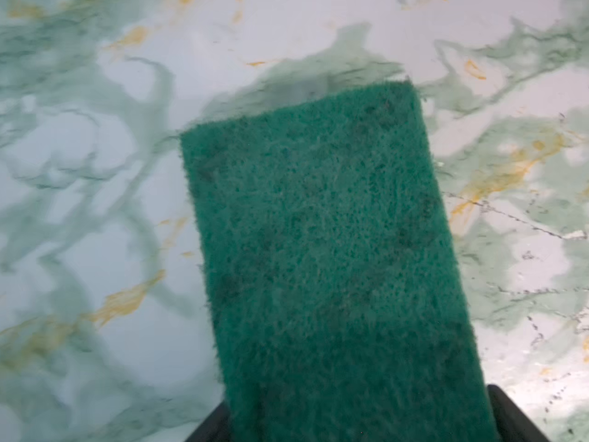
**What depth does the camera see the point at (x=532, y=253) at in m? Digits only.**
0.122

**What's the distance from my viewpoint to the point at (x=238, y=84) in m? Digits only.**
0.160

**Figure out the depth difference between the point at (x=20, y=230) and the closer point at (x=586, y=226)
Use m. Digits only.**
0.059

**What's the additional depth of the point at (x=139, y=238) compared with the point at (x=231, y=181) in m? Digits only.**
0.071

